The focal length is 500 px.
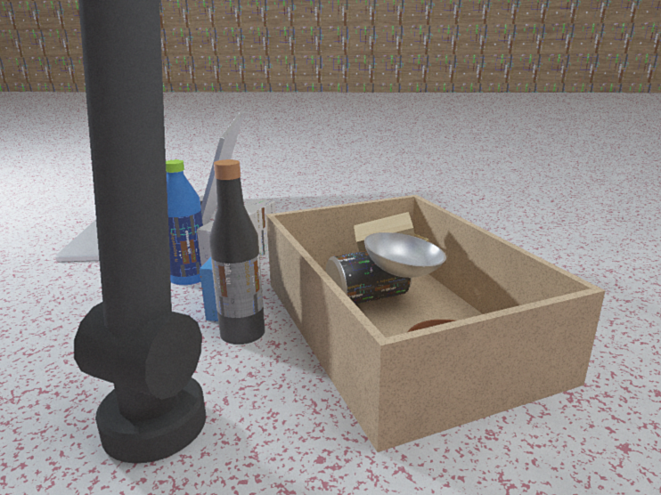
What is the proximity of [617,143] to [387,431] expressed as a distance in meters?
1.782

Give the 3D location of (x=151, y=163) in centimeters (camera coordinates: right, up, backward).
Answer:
(-14.6, 6.9, -41.1)

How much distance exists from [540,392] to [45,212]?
3.629 ft

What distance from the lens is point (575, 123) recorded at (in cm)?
227.9

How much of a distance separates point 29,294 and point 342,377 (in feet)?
1.788

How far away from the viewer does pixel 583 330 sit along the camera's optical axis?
524 mm

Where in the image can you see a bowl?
[403,253]

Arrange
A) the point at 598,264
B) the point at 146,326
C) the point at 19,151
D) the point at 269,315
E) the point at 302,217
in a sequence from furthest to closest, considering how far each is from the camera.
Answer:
1. the point at 19,151
2. the point at 598,264
3. the point at 302,217
4. the point at 269,315
5. the point at 146,326

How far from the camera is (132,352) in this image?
427 mm

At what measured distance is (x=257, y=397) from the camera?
549 millimetres

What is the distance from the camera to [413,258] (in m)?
0.715

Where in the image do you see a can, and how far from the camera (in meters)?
[364,278], 0.695 meters

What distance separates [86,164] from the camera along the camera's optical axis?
161.0cm

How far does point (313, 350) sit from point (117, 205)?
12.31 inches

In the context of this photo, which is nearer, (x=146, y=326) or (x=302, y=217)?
(x=146, y=326)

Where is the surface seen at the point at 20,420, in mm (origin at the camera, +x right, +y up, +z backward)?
(-321, -180, -521)

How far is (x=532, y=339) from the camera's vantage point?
499mm

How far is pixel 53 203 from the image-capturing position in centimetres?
122.3

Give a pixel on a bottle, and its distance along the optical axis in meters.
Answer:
[183, 225], 0.767 meters

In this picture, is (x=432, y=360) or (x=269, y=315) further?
(x=269, y=315)
